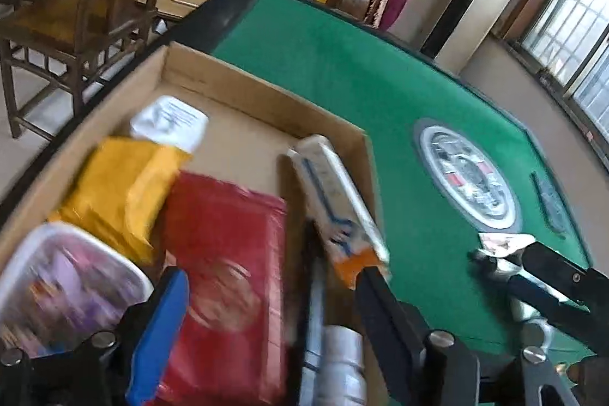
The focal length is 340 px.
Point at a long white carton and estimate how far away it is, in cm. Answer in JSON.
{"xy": [337, 194], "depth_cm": 24.1}
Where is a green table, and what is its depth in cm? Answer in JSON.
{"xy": [383, 102], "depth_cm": 46.7}
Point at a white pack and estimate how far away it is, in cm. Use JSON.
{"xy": [168, 123], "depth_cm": 22.4}
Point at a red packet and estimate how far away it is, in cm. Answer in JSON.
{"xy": [230, 287], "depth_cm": 17.0}
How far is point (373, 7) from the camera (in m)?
1.171
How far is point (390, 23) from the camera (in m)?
1.217
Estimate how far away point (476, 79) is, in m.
1.867
